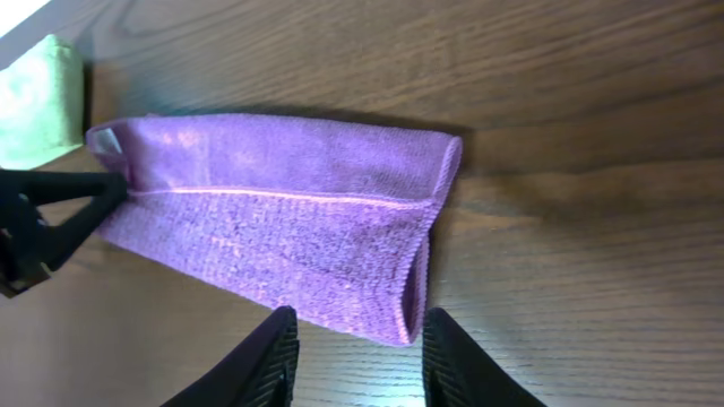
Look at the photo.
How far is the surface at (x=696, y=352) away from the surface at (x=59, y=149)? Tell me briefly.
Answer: Approximately 49.8 centimetres.
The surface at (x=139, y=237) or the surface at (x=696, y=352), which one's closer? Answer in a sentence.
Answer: The nearer one is the surface at (x=696, y=352).
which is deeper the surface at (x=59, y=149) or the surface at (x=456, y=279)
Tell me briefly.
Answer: the surface at (x=59, y=149)
